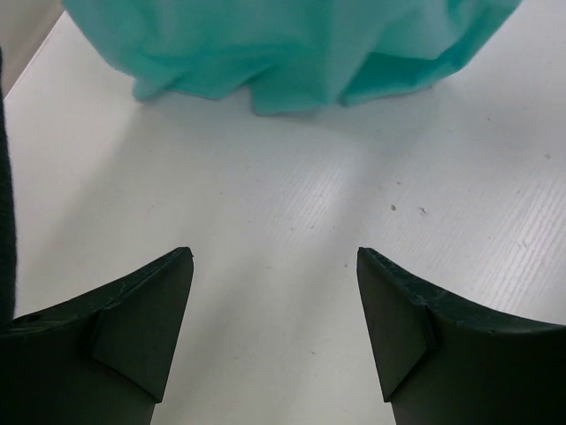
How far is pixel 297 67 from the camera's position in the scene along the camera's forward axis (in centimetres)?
32.1

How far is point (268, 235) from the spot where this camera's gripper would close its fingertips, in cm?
19.8

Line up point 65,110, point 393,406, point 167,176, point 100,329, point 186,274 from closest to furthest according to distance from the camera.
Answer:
point 100,329 < point 393,406 < point 186,274 < point 167,176 < point 65,110

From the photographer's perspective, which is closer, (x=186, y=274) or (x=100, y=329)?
(x=100, y=329)

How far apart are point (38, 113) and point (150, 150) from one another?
17.6 centimetres

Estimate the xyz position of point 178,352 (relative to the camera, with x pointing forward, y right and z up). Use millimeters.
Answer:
(341, -106, -134)

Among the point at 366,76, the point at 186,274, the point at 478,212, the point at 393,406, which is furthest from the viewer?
the point at 366,76

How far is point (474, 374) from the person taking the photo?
0.195 ft

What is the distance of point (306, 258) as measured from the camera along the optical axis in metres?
0.34

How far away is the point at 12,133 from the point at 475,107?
21.37 inches

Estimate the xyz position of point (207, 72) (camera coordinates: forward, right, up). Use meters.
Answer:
(0.356, -0.081, 0.150)

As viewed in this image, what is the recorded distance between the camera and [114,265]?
14.65 inches

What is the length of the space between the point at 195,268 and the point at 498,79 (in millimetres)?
355

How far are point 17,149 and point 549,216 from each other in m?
0.59

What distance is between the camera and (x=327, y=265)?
33.0 centimetres

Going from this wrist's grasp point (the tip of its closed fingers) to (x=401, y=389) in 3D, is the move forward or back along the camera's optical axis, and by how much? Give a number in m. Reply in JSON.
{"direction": "back", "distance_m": 0.052}

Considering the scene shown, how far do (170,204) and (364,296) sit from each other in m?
0.29

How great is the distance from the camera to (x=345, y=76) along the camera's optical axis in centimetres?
30.9

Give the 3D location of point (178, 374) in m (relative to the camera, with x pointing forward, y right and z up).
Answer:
(0.336, -0.105, -0.154)

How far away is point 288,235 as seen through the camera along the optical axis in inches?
13.50

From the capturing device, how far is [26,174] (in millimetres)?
419

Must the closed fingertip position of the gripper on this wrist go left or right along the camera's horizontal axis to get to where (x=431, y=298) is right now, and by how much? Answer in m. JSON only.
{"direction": "right", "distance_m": 0.043}

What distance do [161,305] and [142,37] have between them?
0.29 meters

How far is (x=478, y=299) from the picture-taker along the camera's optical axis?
300mm

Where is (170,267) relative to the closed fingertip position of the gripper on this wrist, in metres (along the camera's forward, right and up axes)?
(-0.026, -0.035, -0.002)

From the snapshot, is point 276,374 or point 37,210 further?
point 37,210

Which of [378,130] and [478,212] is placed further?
[378,130]
